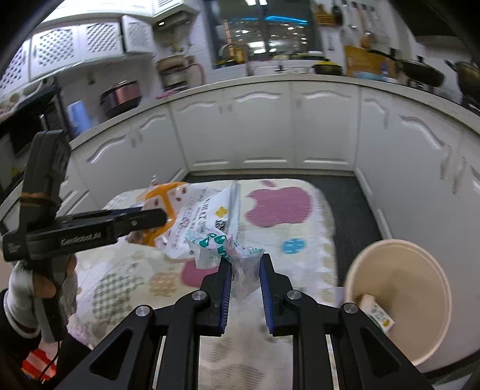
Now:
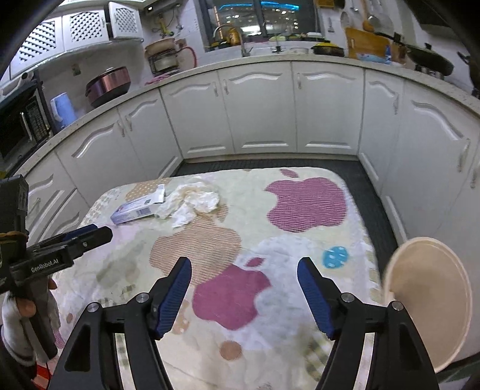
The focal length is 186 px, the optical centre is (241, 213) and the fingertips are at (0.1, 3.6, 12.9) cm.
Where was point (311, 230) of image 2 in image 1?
[277, 226]
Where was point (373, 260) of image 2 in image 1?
[330, 251]
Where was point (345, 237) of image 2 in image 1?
[305, 232]
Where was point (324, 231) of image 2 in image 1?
[288, 227]
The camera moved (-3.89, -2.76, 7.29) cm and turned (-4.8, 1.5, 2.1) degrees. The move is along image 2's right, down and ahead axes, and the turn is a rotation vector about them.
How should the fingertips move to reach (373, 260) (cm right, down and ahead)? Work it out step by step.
In image 1: (330, 251)
Lens distortion: too large to triangulate
Depth ~ 18.1 cm
Right of the camera ~ 16.3 cm
Down from the camera ~ 5.8 cm
Offset = (right, down, depth) - fingertips = (16.3, 5.8, 18.1) - (0.1, 3.6, 12.9) = (16.2, 2.2, 5.2) cm
Is that point where the fingertips would close? no
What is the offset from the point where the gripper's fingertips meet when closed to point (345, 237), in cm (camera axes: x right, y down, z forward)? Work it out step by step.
In image 1: (305, 232)
Lens distortion: too large to triangulate
Depth ~ 20.7 cm
Right of the camera ~ 13.1 cm
Down from the camera ~ 3.1 cm
Offset = (right, down, depth) - fingertips = (13.1, 3.1, 20.7) - (0.1, 3.6, 12.9) = (13.0, -0.5, 7.8) cm
Is that point where the fingertips would close? no
